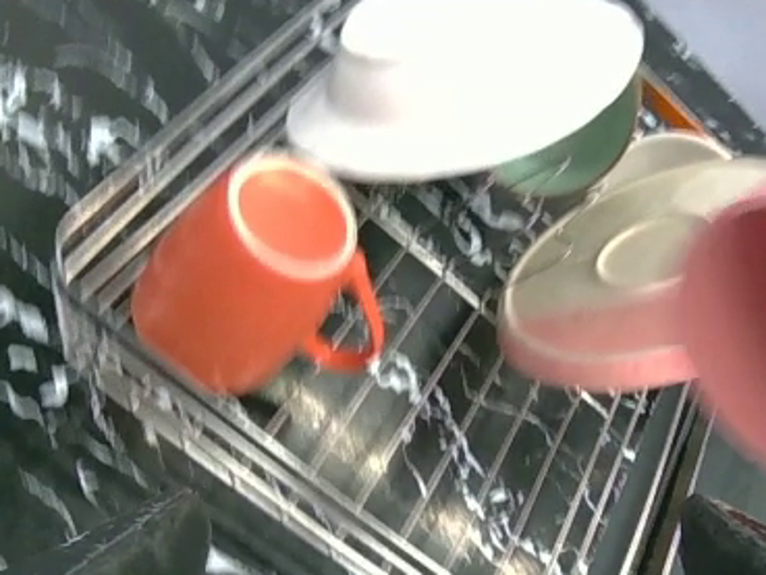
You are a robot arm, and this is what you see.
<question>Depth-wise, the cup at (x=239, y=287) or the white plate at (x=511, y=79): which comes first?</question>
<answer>That would be the cup.</answer>
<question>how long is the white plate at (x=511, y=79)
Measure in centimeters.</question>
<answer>close to 20 centimeters</answer>
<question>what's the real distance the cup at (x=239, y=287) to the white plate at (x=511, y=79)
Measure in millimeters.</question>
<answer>They're about 179 millimeters apart.</answer>
